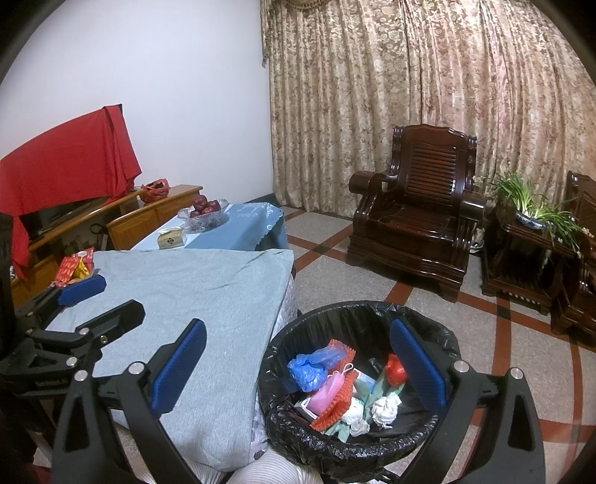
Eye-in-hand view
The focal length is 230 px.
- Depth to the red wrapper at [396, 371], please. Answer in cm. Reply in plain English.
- 36.0cm or so.
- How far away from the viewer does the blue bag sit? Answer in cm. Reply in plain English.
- It's roughly 37.9cm from the lens.
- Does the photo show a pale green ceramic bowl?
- No
